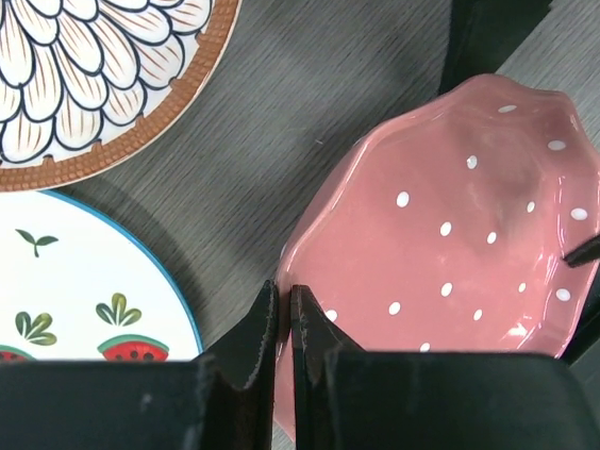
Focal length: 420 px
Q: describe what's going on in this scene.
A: a dark gripper is holding the edge of a glossy pink dish with white spots, above a grey surface. on the left are two more dishes, one with a petal pattern and a brown rim, and a white one with a blue rim and watermelon drawings. other dark pieces touch or sit near the pink dish on the right.
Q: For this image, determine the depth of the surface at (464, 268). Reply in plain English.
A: By my estimate, the surface at (464, 268) is 0.196 meters from the camera.
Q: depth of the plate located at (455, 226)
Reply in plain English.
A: From the viewpoint of this photo, the plate located at (455, 226) is 0.187 meters away.
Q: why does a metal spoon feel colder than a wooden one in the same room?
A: metal conducts heat away from your hand faster than wood does.
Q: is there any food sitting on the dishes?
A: no, the dishes are all empty.
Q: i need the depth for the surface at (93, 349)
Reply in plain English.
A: Measured from the camera, the surface at (93, 349) is 0.211 meters away.
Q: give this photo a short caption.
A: gripper pinching a spotted pink dish
